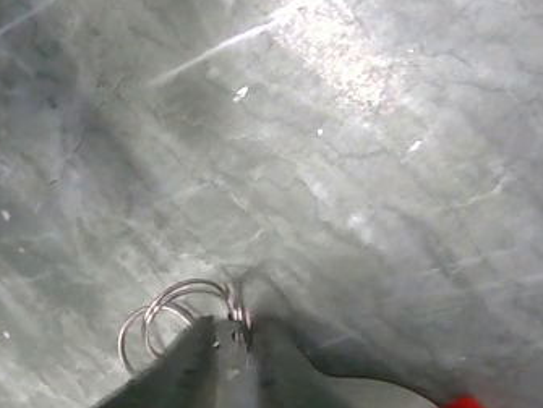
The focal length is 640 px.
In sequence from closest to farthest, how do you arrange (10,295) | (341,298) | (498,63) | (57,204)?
(498,63) → (341,298) → (57,204) → (10,295)

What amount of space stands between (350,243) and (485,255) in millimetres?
29

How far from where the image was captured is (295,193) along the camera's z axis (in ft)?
0.474

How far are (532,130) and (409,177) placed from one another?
0.025 m

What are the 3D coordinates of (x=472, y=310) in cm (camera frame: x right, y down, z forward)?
(4.2, 2.3, 13.4)

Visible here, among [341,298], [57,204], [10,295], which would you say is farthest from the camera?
[10,295]

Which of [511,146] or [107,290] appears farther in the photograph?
[107,290]

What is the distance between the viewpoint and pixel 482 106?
122mm

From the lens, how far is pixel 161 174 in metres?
0.159

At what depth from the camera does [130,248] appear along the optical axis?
0.171 m

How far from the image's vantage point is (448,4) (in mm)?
120

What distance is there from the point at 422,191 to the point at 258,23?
0.049 metres

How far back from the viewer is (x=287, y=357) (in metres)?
0.113

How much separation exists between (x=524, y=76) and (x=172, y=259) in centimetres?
9.4

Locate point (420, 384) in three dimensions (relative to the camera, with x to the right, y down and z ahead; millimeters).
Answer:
(34, 42, 145)

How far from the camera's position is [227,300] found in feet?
0.531

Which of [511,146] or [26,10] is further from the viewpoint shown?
[26,10]

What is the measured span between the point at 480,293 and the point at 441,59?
48 millimetres

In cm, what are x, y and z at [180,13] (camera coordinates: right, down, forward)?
(-2.0, -4.2, 14.4)

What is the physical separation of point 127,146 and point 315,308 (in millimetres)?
62

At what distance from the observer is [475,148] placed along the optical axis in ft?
0.409

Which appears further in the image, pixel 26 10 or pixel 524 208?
pixel 26 10

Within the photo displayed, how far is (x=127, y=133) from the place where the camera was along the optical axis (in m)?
0.160
